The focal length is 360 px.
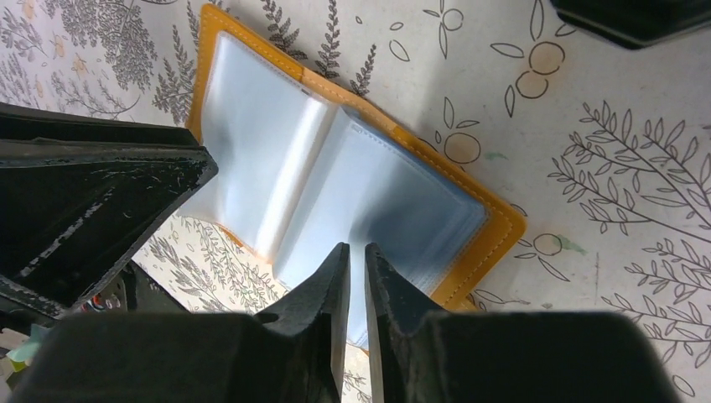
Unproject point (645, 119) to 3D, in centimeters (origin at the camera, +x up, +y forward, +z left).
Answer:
(2.3, 9.7, -7.8)

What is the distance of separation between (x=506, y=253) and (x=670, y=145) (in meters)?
0.055

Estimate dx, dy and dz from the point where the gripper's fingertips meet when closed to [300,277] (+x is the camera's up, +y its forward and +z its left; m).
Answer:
(-0.017, 0.029, 0.028)

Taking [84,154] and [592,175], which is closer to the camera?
[592,175]

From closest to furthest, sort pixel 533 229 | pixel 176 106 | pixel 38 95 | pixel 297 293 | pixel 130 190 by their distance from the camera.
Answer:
1. pixel 297 293
2. pixel 533 229
3. pixel 130 190
4. pixel 176 106
5. pixel 38 95

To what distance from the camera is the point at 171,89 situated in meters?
0.207

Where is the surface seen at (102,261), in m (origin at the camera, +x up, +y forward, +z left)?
(-0.023, 0.145, 0.104)

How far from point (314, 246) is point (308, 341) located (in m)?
0.105

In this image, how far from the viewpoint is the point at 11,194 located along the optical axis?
0.397ft

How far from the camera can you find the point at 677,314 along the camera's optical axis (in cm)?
10.6

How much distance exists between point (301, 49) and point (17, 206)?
0.117 meters

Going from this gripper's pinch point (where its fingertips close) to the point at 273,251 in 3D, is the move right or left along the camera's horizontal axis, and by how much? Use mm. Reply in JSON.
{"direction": "left", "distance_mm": 44}

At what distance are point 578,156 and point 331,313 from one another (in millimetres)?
86

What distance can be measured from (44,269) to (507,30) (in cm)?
17.9

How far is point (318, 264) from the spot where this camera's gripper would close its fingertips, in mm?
29

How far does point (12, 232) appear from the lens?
125mm

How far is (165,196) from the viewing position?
0.156 metres

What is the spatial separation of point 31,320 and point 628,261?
8.06 inches

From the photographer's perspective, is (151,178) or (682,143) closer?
(682,143)

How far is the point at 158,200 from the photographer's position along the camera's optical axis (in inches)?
6.08

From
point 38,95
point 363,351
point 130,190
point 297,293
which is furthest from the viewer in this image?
point 38,95

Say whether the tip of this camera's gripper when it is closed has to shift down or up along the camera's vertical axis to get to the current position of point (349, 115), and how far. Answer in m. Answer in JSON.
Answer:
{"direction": "up", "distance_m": 0.053}

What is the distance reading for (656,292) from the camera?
4.22 inches

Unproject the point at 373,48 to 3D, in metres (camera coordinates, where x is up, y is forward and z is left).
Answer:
(0.058, 0.133, -0.005)

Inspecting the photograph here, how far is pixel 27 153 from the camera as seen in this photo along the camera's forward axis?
4.62 inches

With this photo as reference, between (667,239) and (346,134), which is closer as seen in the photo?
(667,239)

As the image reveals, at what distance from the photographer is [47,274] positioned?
0.434ft
